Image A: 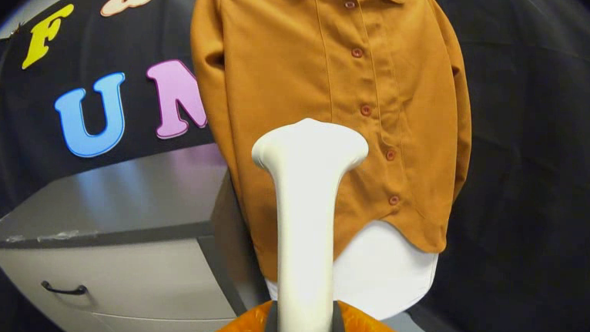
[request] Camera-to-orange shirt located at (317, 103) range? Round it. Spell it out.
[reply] Thirty-three centimetres
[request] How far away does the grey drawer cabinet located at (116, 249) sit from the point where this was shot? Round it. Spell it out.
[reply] Twenty-one centimetres
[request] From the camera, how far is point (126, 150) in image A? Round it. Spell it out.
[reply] Seventy-seven centimetres
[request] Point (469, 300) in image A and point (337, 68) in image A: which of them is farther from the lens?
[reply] Point (469, 300) in image A
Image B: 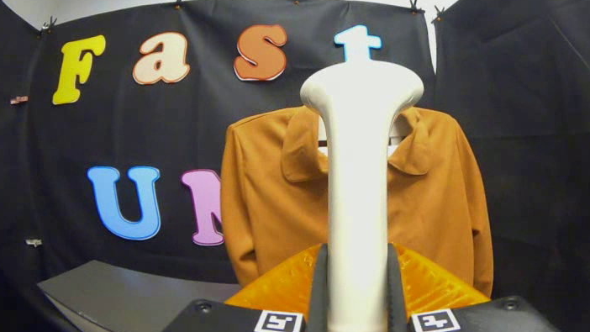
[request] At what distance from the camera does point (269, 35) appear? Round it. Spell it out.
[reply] Ninety-four centimetres
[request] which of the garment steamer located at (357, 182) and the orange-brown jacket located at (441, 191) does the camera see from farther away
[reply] The orange-brown jacket
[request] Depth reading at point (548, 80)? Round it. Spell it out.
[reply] Forty-seven centimetres
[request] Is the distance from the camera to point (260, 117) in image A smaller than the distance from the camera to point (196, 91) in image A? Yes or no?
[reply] Yes
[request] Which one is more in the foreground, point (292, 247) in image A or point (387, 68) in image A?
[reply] Point (292, 247) in image A
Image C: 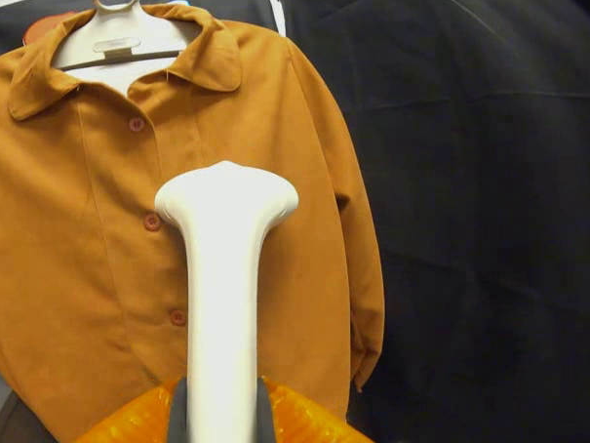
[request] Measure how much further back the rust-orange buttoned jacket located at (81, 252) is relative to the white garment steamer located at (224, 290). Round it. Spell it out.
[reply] Nine centimetres
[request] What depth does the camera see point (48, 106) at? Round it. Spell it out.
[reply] Twenty centimetres
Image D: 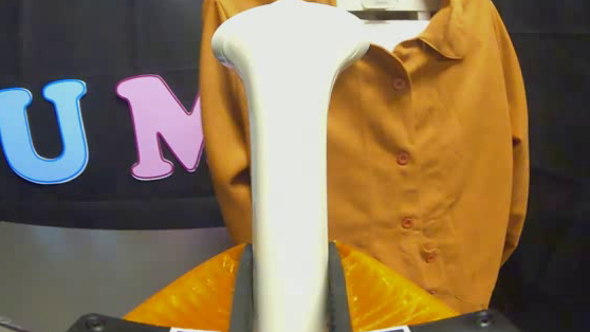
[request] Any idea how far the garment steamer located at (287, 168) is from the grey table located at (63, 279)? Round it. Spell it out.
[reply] Forty-five centimetres
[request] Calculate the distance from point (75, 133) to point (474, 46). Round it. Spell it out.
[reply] Ninety-one centimetres
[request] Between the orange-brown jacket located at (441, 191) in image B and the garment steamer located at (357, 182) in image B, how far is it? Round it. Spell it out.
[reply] Thirty-three centimetres
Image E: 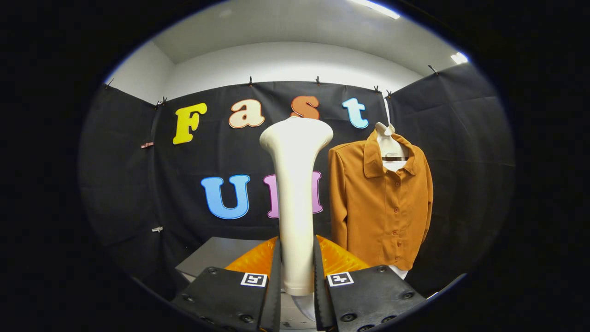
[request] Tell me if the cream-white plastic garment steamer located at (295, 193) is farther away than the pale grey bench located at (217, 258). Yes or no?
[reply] No
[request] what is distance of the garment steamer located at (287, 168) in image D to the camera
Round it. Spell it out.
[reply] Fourteen centimetres
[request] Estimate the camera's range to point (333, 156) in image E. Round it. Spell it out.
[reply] Forty-four centimetres
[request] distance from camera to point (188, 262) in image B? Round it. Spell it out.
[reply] Ninety-one centimetres
